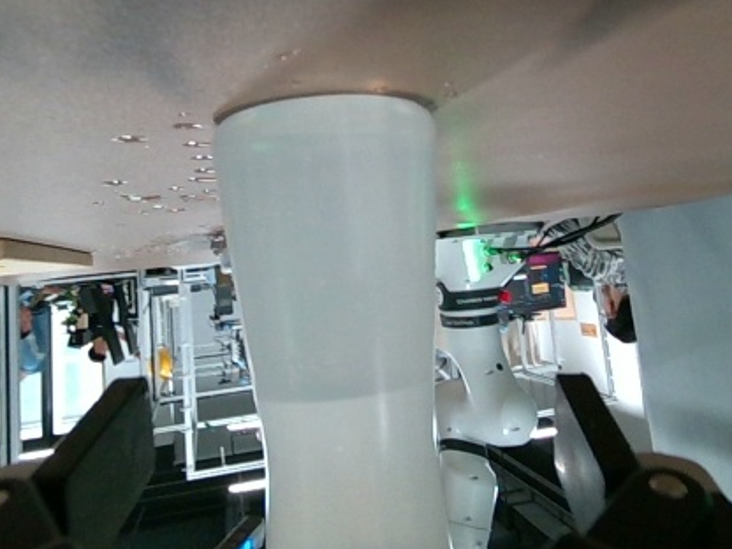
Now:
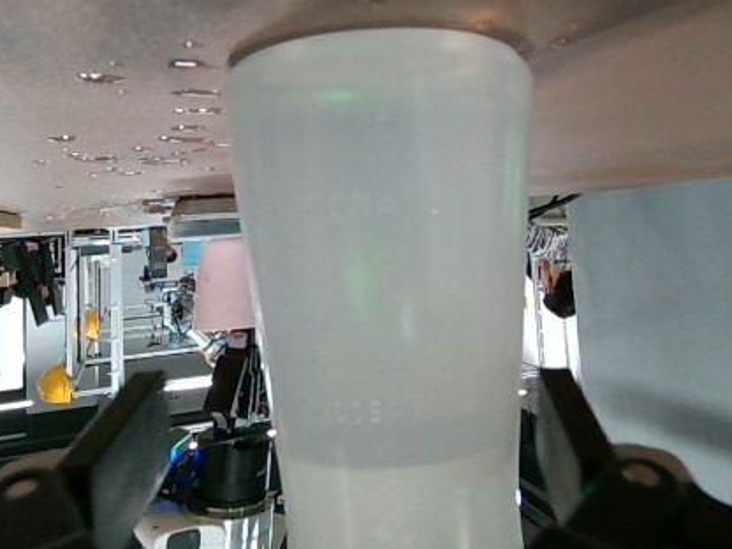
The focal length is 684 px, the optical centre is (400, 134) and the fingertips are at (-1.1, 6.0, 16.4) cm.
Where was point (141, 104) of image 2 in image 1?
[165, 154]
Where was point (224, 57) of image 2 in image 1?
[210, 120]
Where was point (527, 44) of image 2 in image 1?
[426, 99]
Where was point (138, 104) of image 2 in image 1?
[162, 154]
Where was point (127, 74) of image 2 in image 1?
[147, 134]
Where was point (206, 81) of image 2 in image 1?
[205, 136]
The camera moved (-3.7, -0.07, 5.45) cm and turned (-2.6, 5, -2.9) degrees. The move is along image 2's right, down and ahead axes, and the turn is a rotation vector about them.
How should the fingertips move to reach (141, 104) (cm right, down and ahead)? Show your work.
In image 1: (165, 154)
Lens distortion: small
Corrected for the turn = (165, 154) rotated by (2.6, -5, 2.9) degrees = (96, 109)
Shift in x = 96 - 141 = -45 px
Pixels from centre = 96 - 400 = -304 px
Depth = (focal length * move right - pixels from centre * move ahead) / shift = (684 * (-3.7) - (-304) * 5.45) / (-45) = (-2530.8 - (-1656.8)) / (-45) = -874 / (-45) = 19.4 cm
Right of the camera = (x - centre x) * depth / focal length = (141 - 400) * 19.4 / 684 = -7.3 cm
Down from the camera = (y - centre y) * depth / focal length = (104 - 134) * 19.4 / 684 = -0.9 cm
From the fingertips = (right, down, depth) - fingertips = (-7.3, -0.9, 19.4) - (-1.1, 6.0, 16.4) = (-6.2, -6.9, 3.0) cm
Between the fingers? no
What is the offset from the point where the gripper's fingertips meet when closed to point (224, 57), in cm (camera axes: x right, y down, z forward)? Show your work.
In image 1: (210, 120)
Lens distortion: small
Corrected for the turn = (210, 120) rotated by (2.6, -5, 2.9) degrees = (145, 77)
Shift in x = 145 - 224 = -79 px
Pixels from centre = 145 - 400 = -255 px
Depth = (focal length * move right - pixels from centre * move ahead) / shift = (684 * (-3.7) - (-255) * 5.45) / (-79) = (-2530.8 - (-1389.75)) / (-79) = -1141.05 / (-79) = 14.4 cm
Right of the camera = (x - centre x) * depth / focal length = (224 - 400) * 14.4 / 684 = -3.7 cm
Down from the camera = (y - centre y) * depth / focal length = (57 - 134) * 14.4 / 684 = -1.6 cm
From the fingertips = (right, down, depth) - fingertips = (-3.7, -1.6, 14.4) - (-1.1, 6.0, 16.4) = (-2.6, -7.6, -2.0) cm
Between the fingers? no
